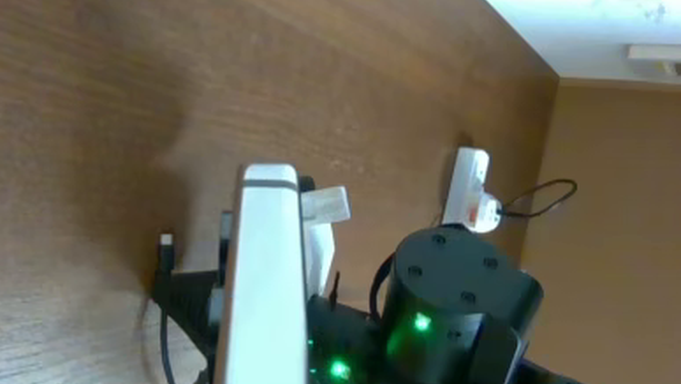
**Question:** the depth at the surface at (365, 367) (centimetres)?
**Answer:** approx. 32.4 cm

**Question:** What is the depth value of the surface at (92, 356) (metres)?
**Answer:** approx. 0.353 m

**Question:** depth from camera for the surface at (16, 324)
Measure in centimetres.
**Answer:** approx. 30.5 cm

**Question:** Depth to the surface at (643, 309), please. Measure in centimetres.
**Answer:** approx. 100.9 cm

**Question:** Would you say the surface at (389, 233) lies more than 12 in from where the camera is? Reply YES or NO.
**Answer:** YES

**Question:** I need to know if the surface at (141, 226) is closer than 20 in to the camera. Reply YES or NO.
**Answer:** YES

